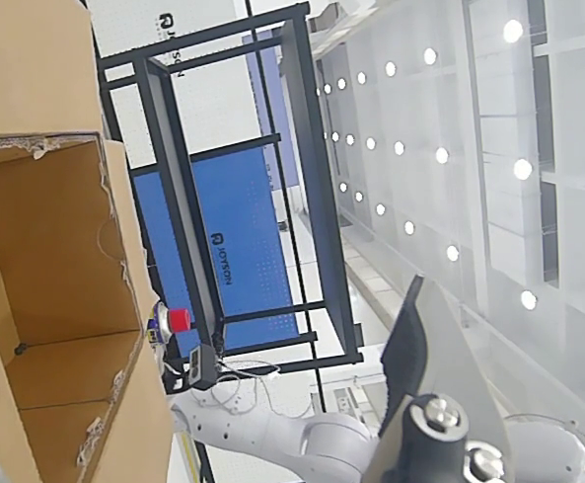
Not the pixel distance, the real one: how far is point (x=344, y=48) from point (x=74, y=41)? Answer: 700.8 cm.
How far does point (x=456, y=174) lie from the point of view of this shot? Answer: 601.4 cm.
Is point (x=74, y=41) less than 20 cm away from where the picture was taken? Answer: No.
